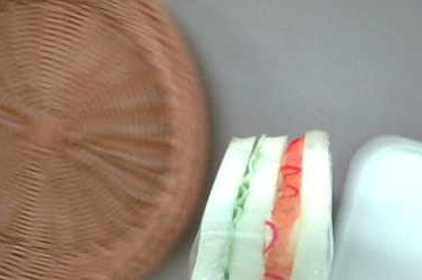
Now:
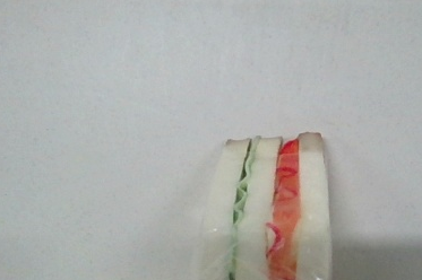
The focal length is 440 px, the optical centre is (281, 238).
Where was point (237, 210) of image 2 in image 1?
moved
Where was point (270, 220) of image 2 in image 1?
moved
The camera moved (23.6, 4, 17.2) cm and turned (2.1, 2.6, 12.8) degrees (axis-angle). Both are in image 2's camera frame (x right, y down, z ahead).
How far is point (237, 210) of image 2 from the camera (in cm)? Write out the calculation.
Match in image 1: it moved, so can't triangulate
Estimated depth ≈ 16.0 cm
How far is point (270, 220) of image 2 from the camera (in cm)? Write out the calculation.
Match in image 1: it moved, so can't triangulate
Estimated depth ≈ 15.5 cm
